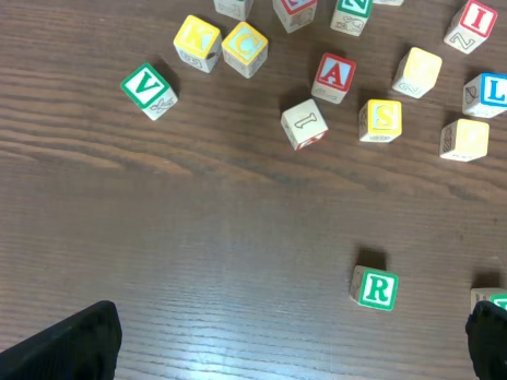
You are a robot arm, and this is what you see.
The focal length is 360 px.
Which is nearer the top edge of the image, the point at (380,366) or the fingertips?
The fingertips.
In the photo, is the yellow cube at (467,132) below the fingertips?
No.
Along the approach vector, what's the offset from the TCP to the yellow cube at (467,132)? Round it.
Roughly 23 centimetres.
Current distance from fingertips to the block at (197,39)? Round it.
Roughly 27 centimetres.
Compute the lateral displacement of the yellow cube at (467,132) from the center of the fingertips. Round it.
Right: 15 centimetres.
